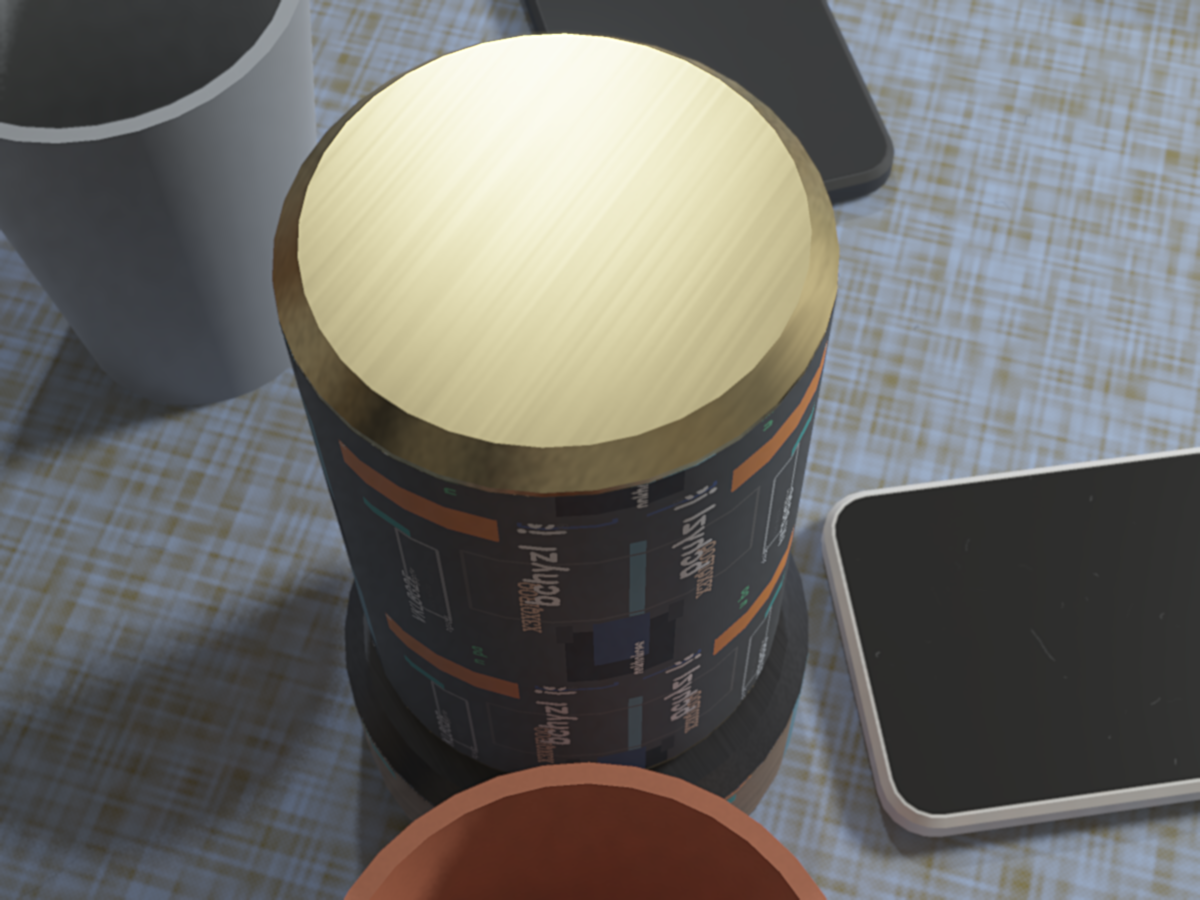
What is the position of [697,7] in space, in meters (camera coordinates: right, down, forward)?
(0.024, -0.108, 0.433)

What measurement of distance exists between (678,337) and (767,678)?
11.2cm

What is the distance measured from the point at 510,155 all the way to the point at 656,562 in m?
0.057

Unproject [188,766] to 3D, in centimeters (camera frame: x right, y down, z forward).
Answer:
(-8.0, 6.1, 34.5)

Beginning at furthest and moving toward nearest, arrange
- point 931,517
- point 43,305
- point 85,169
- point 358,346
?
1. point 43,305
2. point 931,517
3. point 85,169
4. point 358,346

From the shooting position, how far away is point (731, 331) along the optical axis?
221 millimetres

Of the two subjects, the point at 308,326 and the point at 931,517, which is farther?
the point at 931,517

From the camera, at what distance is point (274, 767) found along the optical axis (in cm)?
34.5

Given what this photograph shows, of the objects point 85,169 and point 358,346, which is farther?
point 85,169

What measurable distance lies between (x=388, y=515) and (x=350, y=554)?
3.9 centimetres

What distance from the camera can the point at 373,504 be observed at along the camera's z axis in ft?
0.772

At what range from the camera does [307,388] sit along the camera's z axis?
0.226 metres

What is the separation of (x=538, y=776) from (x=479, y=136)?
3.45 inches

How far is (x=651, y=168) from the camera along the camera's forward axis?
23.4 cm

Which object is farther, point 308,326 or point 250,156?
point 250,156

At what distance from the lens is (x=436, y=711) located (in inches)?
11.56

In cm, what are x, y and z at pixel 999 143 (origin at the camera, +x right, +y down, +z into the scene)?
(9.4, -7.2, 42.1)

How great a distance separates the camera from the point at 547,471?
0.700ft

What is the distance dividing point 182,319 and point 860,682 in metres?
0.151

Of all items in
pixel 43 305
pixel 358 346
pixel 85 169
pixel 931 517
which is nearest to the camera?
pixel 358 346

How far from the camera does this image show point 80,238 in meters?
0.322

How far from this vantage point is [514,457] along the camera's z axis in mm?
213
